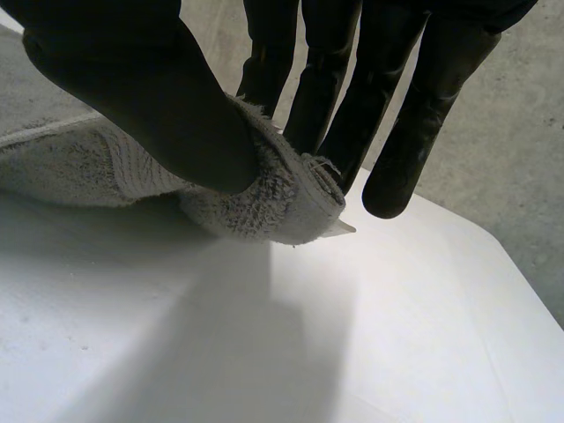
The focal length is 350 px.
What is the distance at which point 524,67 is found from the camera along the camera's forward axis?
0.56 meters

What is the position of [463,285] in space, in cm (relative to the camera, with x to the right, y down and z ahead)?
(19.7, 8.2, 36.7)

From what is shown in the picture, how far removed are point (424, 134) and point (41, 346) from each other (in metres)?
0.17

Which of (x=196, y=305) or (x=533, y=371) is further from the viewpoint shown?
(x=533, y=371)

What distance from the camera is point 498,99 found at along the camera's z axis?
0.58 metres

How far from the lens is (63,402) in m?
0.12

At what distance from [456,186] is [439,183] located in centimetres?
3.0

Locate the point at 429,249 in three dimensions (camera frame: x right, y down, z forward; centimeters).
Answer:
(18.2, 5.0, 41.8)

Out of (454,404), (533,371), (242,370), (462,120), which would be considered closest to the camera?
(242,370)

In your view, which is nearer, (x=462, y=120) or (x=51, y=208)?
(x=51, y=208)

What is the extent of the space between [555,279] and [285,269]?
25.50 inches

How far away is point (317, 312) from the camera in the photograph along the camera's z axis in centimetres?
22.8

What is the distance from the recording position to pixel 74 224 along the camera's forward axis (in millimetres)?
208

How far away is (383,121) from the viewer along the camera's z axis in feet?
2.10

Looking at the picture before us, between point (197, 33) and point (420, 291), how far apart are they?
63.8 centimetres

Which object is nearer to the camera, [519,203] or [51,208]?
[51,208]

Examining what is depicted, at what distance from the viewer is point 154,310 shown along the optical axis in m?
0.18

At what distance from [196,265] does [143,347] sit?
7.1 centimetres

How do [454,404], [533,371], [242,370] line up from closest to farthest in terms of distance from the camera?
[242,370] < [454,404] < [533,371]

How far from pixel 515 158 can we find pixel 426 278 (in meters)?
0.40

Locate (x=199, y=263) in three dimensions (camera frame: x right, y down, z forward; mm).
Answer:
(-51, 35, 224)

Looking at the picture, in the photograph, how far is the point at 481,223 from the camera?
0.65 meters

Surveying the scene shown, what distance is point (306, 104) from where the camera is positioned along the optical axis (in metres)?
0.15
